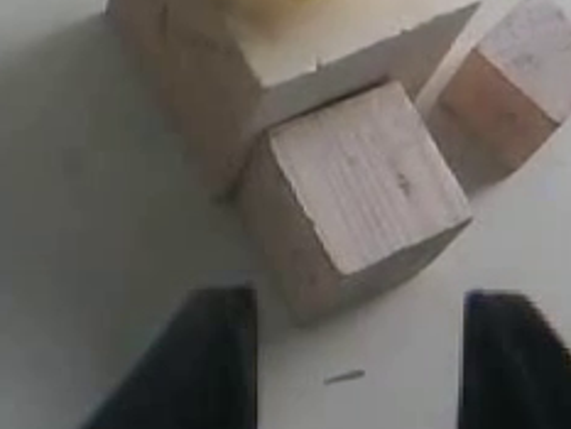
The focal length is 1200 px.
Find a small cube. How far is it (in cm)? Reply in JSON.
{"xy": [351, 199], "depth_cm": 35.8}
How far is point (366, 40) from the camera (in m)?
0.350
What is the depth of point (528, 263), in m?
0.419
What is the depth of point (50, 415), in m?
0.353
